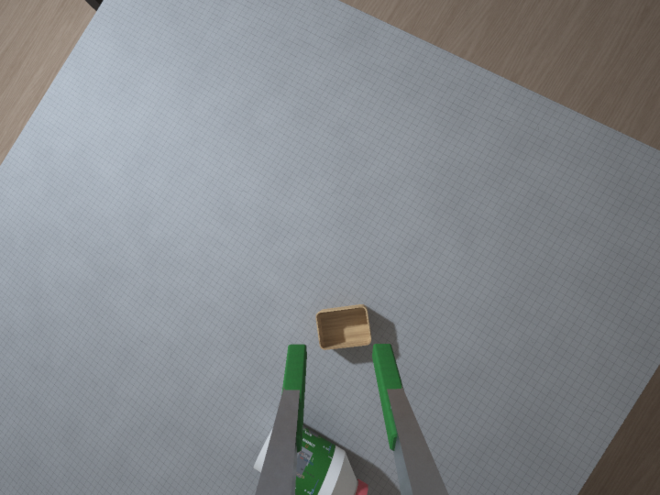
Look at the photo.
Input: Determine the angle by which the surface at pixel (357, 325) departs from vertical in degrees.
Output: 90
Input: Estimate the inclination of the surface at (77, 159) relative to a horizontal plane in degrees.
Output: 0
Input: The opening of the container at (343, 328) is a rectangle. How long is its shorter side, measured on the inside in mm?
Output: 49
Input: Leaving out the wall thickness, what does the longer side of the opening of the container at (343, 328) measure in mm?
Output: 67
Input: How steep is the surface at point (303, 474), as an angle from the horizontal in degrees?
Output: 13
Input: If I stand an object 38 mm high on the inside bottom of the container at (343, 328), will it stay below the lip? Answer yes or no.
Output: no
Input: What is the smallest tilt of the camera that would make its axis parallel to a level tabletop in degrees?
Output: 81
